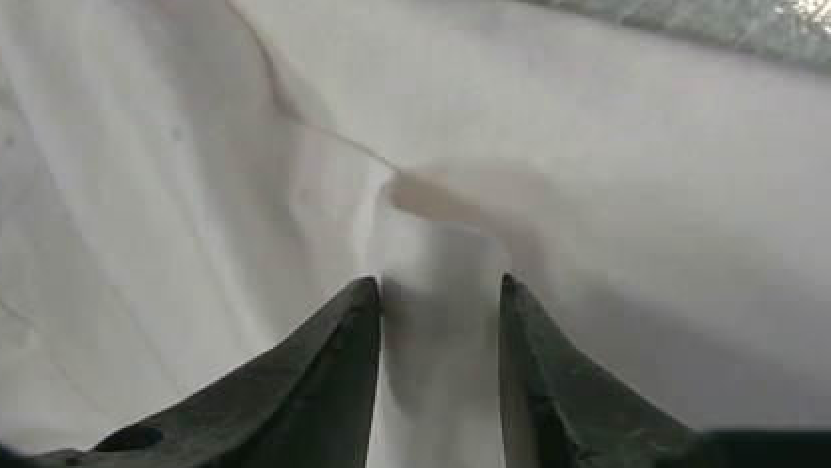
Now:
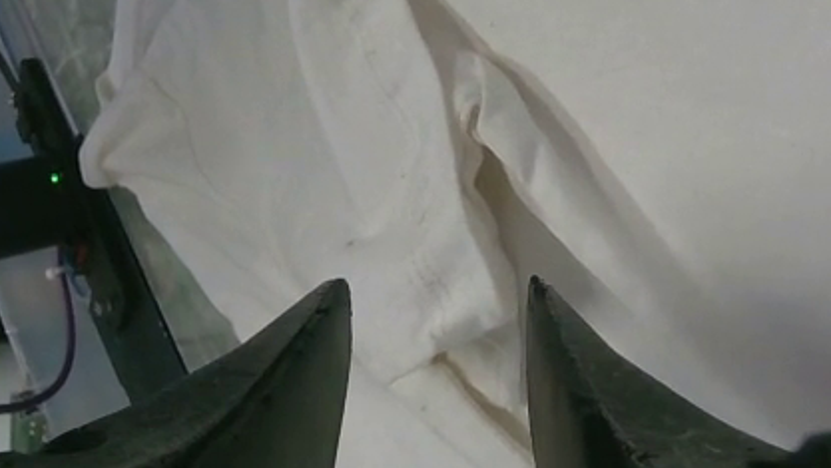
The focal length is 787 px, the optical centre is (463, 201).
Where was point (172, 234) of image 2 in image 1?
out of view
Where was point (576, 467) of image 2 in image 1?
on the gripper
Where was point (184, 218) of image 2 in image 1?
out of view
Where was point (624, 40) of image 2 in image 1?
out of view
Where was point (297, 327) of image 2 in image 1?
on the gripper
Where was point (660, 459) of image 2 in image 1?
on the gripper
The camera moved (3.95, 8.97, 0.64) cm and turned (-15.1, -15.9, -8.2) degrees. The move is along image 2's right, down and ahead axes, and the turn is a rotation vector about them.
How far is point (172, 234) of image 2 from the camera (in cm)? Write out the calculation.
Same point in image 1: out of view, so can't triangulate
Depth by eye: about 39.2 cm
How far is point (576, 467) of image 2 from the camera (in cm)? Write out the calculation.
Same point in image 1: it moves with the camera, so can't triangulate
Depth by eye: about 8.2 cm
